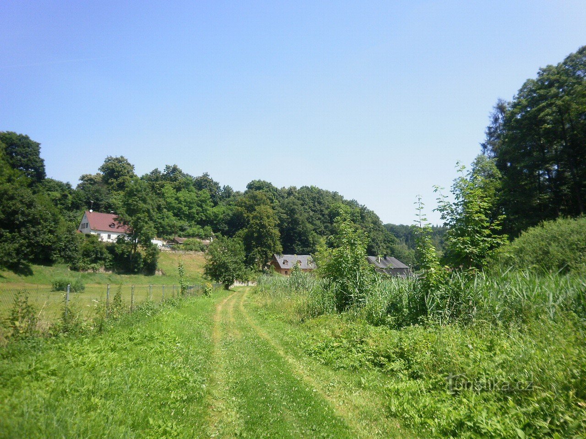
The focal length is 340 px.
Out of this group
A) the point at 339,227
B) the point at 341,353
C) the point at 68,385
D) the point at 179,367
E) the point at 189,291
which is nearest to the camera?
the point at 68,385

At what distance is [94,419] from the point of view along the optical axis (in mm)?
4188

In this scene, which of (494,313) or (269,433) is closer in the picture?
(269,433)

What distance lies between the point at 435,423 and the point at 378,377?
8.27ft

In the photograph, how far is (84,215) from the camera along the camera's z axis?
65062 millimetres

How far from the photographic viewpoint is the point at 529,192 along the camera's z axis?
34.1 metres

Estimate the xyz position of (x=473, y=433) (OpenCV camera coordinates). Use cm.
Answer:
(244, 290, 462)

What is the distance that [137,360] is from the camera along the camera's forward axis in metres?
7.36

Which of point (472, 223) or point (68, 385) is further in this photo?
point (472, 223)

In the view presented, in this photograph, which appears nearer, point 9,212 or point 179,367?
point 179,367

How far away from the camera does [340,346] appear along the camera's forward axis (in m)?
10.1

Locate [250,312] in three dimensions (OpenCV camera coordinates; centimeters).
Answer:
(-262, 570, 2088)

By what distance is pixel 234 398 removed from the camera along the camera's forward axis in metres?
6.63

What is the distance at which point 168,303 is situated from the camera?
57.8 ft

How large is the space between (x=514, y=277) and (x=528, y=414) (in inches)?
230

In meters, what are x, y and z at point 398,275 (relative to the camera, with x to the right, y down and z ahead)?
(4.62, 2.46, 14.87)

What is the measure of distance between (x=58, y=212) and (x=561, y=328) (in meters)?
55.6

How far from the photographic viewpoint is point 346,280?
14859 millimetres

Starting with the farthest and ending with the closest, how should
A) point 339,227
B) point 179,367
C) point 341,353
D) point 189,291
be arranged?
point 189,291 > point 339,227 > point 341,353 > point 179,367

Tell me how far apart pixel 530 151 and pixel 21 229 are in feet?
183

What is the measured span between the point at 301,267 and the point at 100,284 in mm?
40637

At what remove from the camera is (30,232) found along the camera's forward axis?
1559 inches

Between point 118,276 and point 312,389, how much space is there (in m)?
44.7
